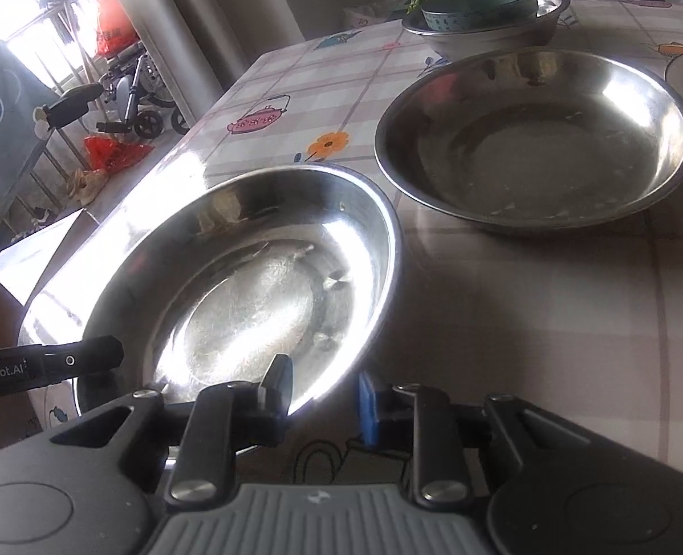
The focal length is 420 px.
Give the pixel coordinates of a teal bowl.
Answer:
[478,4]

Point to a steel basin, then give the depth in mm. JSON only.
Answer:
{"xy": [484, 41], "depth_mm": 300}

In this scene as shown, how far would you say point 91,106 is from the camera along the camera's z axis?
1.79 m

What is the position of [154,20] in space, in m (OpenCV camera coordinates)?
(-0.694, -0.966, 1.279)

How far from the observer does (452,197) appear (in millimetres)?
236

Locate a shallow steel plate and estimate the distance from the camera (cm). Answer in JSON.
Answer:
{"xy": [244, 290], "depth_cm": 22.1}

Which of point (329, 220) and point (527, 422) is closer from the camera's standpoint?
point (527, 422)

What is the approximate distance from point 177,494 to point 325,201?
0.606ft

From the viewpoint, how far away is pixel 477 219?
17.5 cm

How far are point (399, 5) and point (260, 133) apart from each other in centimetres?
176.9

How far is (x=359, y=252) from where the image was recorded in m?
0.20

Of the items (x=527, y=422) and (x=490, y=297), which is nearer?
(x=527, y=422)

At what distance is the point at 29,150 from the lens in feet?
5.75

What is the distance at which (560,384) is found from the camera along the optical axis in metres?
0.15

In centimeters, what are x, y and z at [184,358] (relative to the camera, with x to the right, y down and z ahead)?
(-8.0, 4.2, 20.5)

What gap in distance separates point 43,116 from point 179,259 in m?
2.34

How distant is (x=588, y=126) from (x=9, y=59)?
100.30 inches

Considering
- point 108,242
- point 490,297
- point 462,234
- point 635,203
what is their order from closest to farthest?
point 635,203 < point 490,297 < point 462,234 < point 108,242

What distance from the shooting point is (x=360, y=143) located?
318 millimetres

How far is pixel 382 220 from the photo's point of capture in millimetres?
181
